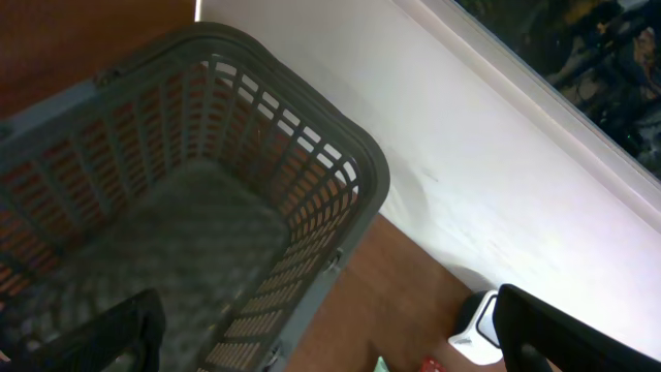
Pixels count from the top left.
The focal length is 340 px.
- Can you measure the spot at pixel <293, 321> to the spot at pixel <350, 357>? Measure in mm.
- 339 millimeters
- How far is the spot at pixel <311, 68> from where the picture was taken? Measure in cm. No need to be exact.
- 58 centimeters
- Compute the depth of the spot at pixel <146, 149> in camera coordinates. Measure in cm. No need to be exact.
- 43 centimeters
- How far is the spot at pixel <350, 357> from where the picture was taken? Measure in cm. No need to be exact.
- 57 centimeters
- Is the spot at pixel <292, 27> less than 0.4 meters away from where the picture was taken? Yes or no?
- No
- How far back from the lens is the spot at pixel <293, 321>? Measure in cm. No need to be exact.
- 29 centimeters
